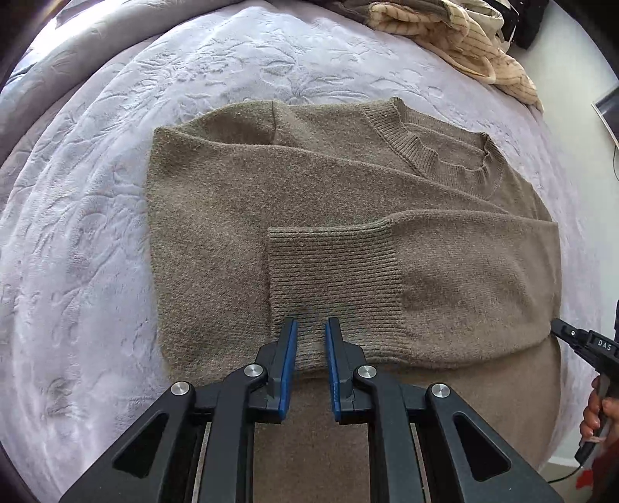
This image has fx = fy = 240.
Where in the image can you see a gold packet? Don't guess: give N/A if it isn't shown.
N/A
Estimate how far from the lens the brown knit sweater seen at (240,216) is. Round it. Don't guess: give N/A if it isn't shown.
Estimated at 12 cm.
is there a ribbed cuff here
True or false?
True
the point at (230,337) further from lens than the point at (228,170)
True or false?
False
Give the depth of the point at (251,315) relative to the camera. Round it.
It's roughly 11 cm from the lens.
